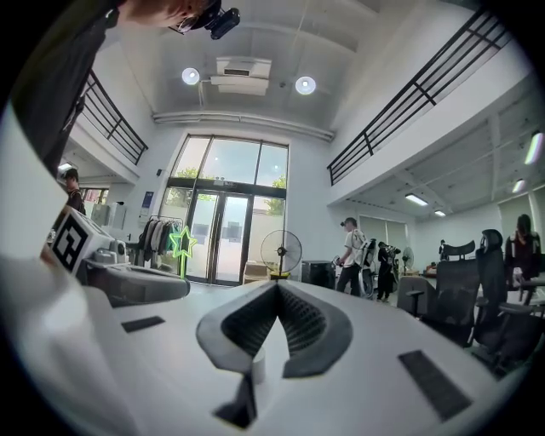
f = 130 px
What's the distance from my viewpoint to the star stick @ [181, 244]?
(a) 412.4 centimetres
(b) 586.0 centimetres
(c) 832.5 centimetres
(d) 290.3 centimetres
d

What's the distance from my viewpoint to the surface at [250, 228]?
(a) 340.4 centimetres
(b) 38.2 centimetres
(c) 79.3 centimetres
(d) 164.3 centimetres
a

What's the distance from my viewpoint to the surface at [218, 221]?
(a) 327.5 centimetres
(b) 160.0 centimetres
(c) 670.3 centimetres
a

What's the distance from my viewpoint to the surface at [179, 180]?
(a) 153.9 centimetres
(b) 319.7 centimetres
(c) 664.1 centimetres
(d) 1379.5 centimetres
b

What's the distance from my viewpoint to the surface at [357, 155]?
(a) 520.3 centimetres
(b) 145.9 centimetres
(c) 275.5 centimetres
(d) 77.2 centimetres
c

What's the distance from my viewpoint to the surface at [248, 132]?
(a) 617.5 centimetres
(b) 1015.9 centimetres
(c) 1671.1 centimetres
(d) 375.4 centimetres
d

